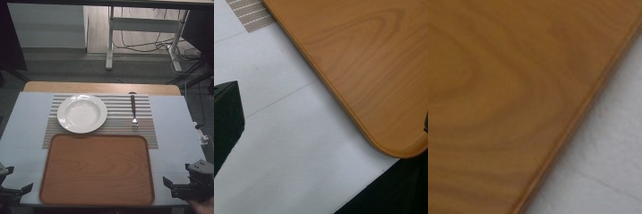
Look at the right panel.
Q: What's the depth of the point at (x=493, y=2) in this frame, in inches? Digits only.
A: 10.9
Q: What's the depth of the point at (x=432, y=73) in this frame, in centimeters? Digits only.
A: 25.1
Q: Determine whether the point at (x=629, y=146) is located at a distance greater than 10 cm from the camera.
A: Yes.
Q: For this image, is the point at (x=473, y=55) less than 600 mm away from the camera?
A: Yes.
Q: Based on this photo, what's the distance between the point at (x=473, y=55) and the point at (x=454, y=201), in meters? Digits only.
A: 0.091
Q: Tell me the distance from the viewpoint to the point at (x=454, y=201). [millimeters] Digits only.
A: 202
